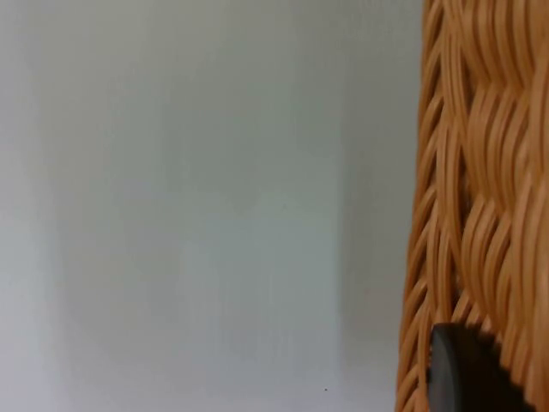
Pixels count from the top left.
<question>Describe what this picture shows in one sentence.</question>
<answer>A tan woven wicker object runs down the right side beside a plain, pale surface, with something dark and blurry at the bottom right.</answer>
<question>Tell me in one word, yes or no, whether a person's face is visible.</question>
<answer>No</answer>
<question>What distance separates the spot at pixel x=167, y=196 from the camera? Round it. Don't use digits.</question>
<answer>twenty-three centimetres</answer>
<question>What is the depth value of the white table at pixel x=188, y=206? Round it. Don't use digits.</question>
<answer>twenty-three centimetres</answer>
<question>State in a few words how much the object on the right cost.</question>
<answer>Can't tell from the photo.</answer>
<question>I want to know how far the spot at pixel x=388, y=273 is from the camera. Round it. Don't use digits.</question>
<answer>twenty-nine centimetres</answer>
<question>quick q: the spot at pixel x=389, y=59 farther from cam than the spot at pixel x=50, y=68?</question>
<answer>yep</answer>
